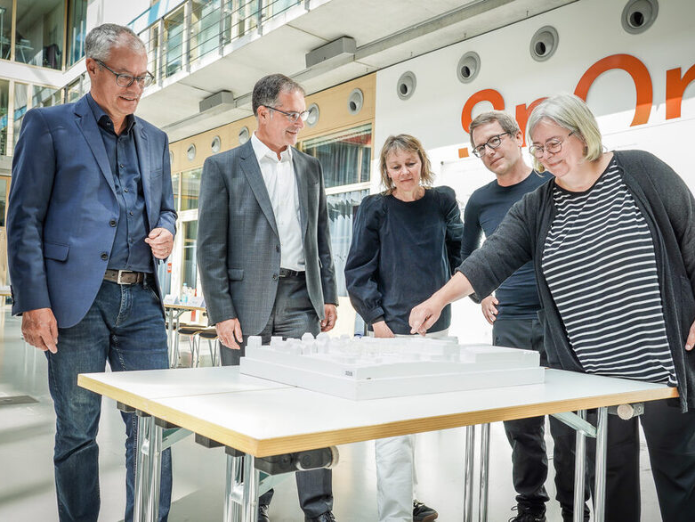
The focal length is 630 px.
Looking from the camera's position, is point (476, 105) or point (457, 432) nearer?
point (457, 432)

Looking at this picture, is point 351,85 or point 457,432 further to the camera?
point 351,85

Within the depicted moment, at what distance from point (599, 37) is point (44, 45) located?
15720mm

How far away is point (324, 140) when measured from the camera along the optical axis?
26.8ft

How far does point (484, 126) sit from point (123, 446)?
103 inches

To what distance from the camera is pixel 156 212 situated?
1988mm

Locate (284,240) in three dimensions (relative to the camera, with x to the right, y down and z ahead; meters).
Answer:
(-0.22, -0.07, 2.25)

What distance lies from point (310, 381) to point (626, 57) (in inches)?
174

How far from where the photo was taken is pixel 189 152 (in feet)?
36.7

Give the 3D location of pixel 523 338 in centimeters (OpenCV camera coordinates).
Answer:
(64, 28, 229)

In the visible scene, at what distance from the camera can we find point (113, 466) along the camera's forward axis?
10.4ft

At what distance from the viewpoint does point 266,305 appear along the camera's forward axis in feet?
7.07

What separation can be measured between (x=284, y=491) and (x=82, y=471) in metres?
1.22

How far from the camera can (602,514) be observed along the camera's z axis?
1.49 metres

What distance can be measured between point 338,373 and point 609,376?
84 cm

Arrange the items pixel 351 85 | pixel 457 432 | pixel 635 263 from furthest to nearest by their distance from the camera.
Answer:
pixel 351 85, pixel 457 432, pixel 635 263

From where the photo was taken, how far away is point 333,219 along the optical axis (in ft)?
26.6

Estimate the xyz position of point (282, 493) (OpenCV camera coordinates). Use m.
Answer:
(-0.29, 1.03, 2.80)

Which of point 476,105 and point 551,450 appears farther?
point 476,105

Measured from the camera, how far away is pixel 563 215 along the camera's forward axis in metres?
1.77

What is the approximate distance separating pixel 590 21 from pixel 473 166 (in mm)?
1539

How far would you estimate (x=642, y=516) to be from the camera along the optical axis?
259 centimetres

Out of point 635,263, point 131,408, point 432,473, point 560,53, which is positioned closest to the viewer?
point 131,408
